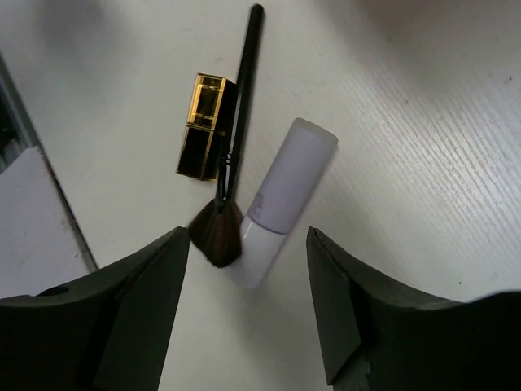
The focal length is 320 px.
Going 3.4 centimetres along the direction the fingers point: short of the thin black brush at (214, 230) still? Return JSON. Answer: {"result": true}
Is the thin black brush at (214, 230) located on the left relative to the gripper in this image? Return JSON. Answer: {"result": true}
